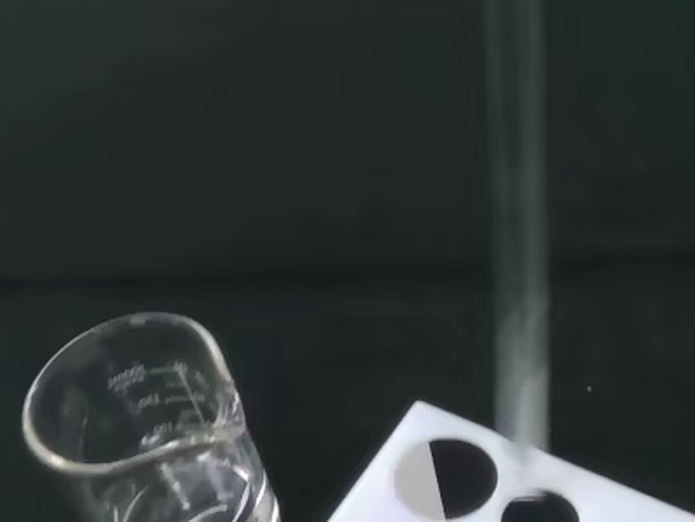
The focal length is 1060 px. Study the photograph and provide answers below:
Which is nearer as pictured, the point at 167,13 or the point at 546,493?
the point at 546,493

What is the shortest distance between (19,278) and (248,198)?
126 mm

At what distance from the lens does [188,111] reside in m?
0.641

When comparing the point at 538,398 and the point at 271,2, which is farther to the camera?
the point at 271,2

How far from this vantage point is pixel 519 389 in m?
0.442

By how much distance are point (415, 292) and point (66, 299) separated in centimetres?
17.8

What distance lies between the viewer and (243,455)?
0.371 metres

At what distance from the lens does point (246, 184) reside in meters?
0.577

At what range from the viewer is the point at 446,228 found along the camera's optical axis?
0.523m

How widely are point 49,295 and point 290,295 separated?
0.128 m

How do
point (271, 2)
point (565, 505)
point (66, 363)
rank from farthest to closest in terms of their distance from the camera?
1. point (271, 2)
2. point (66, 363)
3. point (565, 505)

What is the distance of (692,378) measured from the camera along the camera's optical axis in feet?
1.417

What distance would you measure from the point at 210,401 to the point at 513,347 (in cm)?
14.4

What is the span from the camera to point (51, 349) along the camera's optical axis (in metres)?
0.510

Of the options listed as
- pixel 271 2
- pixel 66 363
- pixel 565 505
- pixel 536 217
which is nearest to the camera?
pixel 565 505

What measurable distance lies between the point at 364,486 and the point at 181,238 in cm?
26.7

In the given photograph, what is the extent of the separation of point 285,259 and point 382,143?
0.099 meters

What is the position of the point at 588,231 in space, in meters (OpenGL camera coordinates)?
(0.114, 0.014, -0.504)

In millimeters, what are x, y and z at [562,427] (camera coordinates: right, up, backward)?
(86, -67, -426)

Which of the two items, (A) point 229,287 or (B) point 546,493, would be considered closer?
(B) point 546,493

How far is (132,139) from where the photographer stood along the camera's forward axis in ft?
2.060

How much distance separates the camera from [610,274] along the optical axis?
1.579 ft

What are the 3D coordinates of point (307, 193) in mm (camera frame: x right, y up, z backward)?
(-21, 36, -562)
